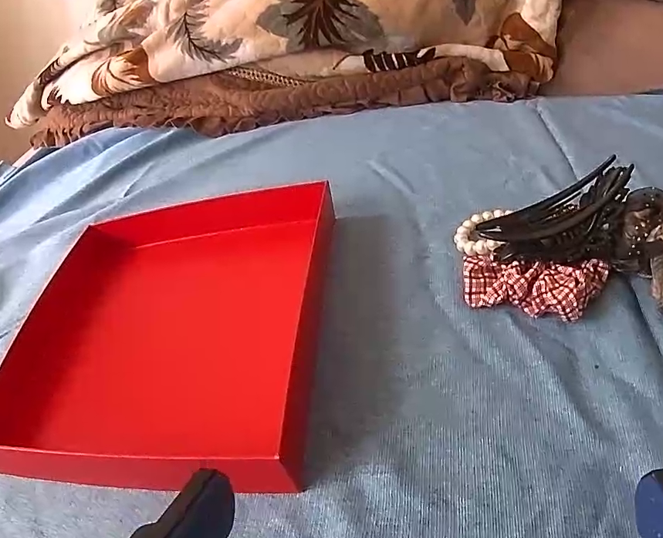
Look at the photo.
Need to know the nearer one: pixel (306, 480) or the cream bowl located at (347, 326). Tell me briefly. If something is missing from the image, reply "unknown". unknown
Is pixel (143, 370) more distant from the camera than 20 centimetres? yes
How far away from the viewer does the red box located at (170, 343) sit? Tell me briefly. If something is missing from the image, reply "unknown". The camera is 30.9 centimetres from the red box located at (170, 343).
